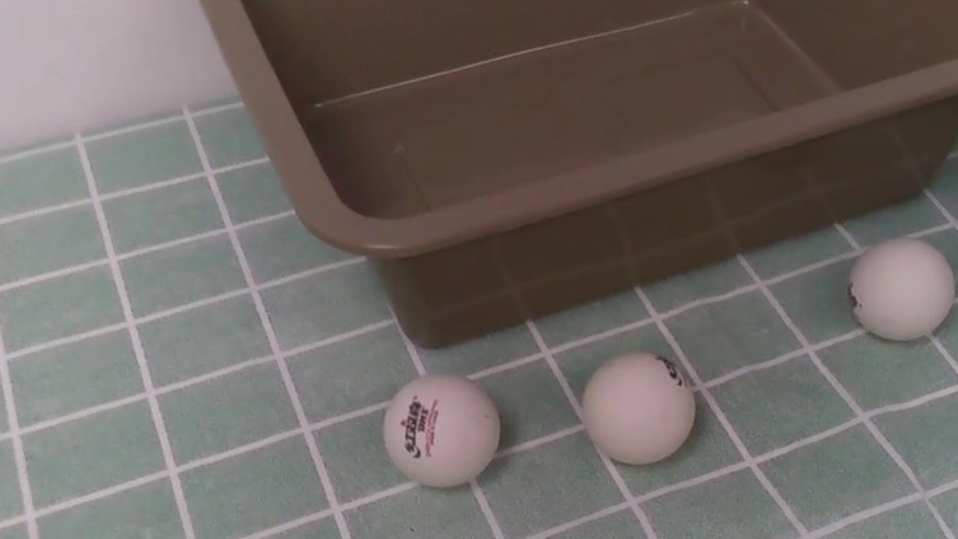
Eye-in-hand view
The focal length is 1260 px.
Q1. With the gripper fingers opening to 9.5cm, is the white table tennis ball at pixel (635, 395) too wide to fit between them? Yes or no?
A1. No.

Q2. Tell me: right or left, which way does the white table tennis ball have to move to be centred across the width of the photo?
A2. Left.

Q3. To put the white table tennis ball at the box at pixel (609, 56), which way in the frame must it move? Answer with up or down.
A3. Up.

